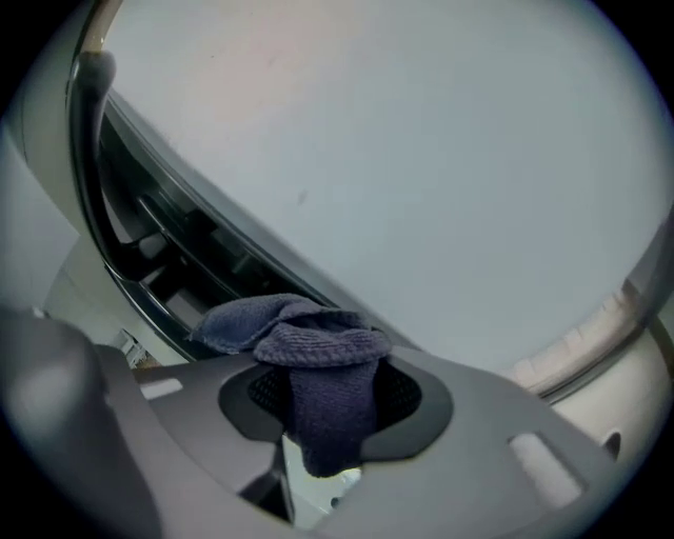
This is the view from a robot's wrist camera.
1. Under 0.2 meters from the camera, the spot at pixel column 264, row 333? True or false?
True
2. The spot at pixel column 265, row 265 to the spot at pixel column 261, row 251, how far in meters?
0.009 meters or so.
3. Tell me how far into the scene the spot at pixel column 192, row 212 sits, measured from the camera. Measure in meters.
0.082 meters from the camera.
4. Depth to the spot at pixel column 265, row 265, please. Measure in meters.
I'd estimate 0.092 meters.
